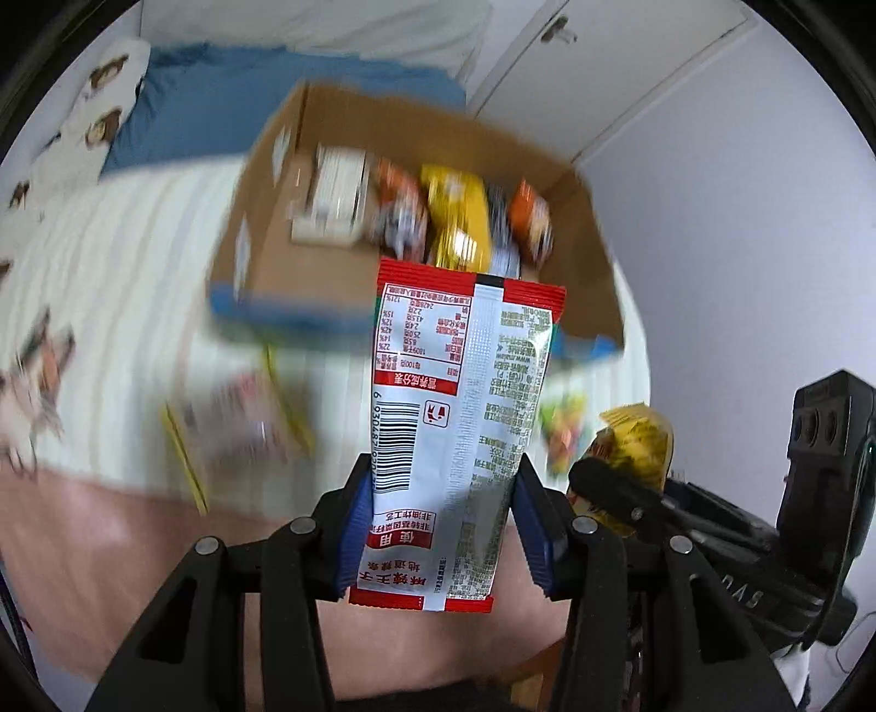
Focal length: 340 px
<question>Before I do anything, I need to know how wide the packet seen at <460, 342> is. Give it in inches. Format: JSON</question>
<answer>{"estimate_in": 1.8}</answer>
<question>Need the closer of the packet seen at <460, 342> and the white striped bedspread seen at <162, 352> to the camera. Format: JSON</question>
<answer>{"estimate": "packet"}</answer>
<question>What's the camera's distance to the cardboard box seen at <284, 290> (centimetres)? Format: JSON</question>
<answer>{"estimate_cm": 23.8}</answer>
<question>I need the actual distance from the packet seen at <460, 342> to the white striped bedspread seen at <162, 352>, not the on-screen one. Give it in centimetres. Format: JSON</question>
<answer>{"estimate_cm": 23.4}</answer>
